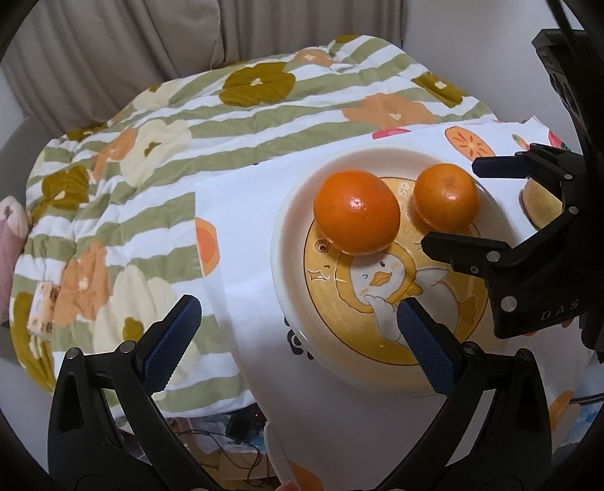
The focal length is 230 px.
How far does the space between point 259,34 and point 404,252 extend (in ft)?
3.87

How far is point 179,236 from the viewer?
0.43 metres

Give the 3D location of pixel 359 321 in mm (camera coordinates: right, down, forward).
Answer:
(40, 60, 143)

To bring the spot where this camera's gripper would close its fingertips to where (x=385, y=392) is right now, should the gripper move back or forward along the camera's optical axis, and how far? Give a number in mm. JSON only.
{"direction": "back", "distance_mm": 35}

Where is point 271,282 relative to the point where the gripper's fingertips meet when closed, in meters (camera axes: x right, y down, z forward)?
(-0.021, 0.003, 0.037)

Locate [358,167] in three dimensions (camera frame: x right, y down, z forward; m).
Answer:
(0.050, -0.055, 0.193)

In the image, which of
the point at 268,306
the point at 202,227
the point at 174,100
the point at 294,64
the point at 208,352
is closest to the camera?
the point at 268,306

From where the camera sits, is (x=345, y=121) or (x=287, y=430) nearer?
(x=287, y=430)

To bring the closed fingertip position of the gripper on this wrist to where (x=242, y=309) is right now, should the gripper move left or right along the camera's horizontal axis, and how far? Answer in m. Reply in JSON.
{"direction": "left", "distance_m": 0.041}

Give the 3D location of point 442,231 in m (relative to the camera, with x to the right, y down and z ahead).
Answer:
(0.110, 0.000, 0.156)

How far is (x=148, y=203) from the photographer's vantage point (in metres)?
0.48

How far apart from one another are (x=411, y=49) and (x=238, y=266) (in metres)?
1.49

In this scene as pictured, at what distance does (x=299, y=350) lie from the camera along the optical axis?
141mm

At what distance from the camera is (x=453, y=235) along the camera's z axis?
0.338 feet

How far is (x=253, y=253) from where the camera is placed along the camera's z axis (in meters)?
0.18

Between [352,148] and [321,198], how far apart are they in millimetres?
76

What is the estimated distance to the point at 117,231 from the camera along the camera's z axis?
0.45 meters

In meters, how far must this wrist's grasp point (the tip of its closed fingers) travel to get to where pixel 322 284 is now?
0.03

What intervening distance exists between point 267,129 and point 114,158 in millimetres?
520

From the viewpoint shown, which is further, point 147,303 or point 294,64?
point 294,64

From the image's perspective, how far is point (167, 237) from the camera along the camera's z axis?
0.43 meters

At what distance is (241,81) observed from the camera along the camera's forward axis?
2.235ft

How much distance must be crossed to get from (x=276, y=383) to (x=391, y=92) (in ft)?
2.59

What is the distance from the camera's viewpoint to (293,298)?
13.2cm

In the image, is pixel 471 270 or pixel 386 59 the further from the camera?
pixel 386 59

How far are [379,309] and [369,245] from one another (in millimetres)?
48

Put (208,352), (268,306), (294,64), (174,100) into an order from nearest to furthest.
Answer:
1. (268,306)
2. (208,352)
3. (294,64)
4. (174,100)
